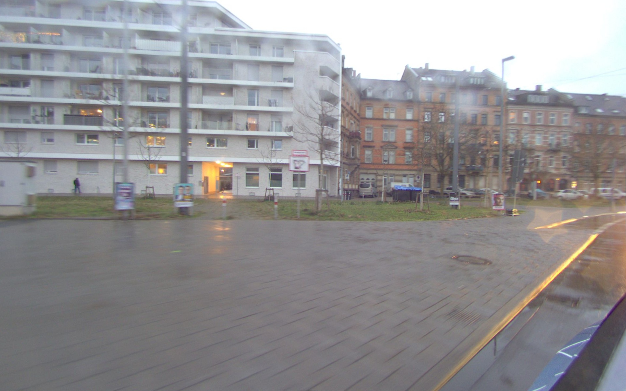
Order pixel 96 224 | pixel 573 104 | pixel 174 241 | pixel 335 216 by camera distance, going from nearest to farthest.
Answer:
pixel 174 241, pixel 96 224, pixel 335 216, pixel 573 104

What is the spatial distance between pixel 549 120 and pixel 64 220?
70554mm

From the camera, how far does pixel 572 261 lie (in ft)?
23.9

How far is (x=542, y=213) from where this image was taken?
20.1m

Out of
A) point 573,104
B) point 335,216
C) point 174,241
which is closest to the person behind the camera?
point 174,241

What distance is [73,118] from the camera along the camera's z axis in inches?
1382

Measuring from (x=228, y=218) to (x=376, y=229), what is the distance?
5.36 m

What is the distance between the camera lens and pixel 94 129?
35.3 metres

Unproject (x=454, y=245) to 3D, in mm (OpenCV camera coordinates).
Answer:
(3598, 1272, 7996)

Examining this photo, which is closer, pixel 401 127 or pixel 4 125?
pixel 4 125

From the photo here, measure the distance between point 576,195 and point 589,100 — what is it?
27.2 m

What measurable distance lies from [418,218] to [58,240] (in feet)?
40.4

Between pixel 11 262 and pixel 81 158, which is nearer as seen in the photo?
pixel 11 262

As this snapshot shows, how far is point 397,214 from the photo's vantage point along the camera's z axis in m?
16.2

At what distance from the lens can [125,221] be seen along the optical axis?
10.4 m

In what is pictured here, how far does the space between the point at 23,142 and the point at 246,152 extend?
24.1 meters

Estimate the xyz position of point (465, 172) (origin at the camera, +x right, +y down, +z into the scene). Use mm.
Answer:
(27200, -3144, 56061)

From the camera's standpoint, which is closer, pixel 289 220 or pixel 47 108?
pixel 289 220

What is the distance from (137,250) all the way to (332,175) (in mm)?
36270

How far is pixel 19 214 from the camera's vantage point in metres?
11.1

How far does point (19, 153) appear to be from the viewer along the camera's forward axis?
35211 mm

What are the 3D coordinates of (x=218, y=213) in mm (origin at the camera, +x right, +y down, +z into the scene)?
(-3888, 889, 13875)

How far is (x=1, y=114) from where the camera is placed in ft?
115
